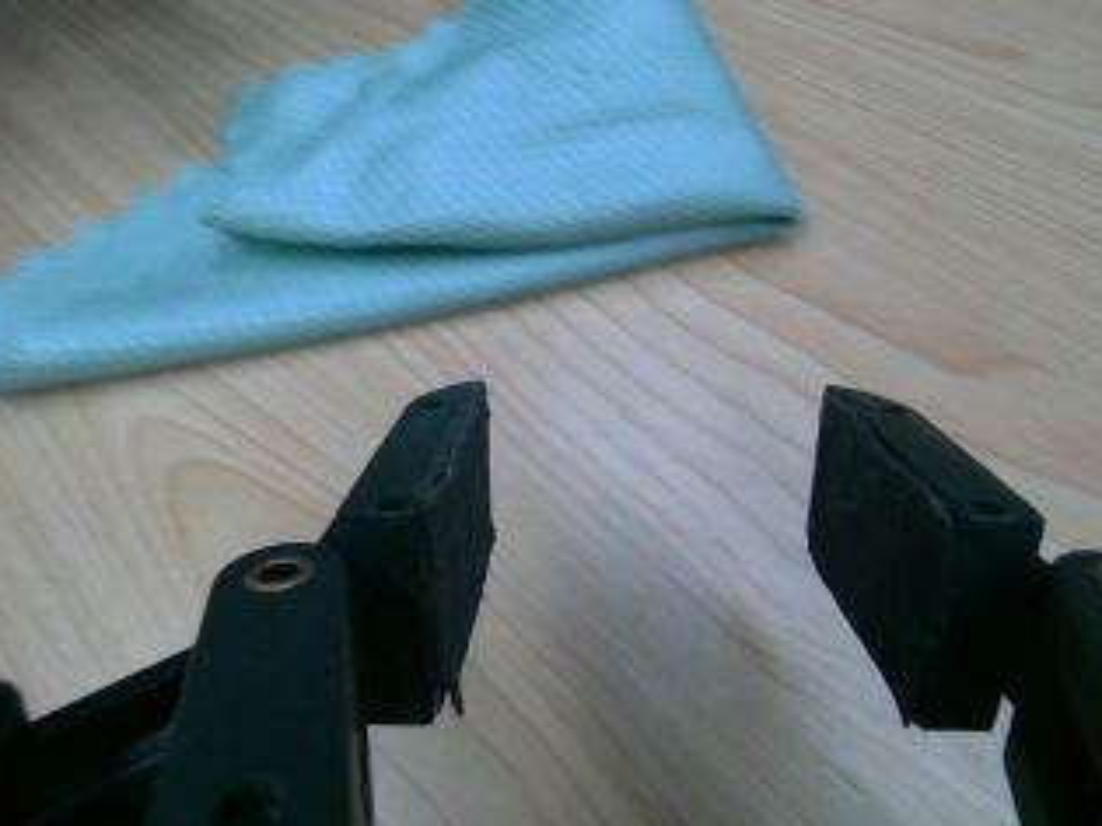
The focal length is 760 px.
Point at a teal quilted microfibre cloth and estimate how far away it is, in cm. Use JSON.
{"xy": [523, 159], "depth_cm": 16.5}
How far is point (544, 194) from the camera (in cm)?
16.2
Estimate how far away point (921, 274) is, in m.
0.164
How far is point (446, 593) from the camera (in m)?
0.076
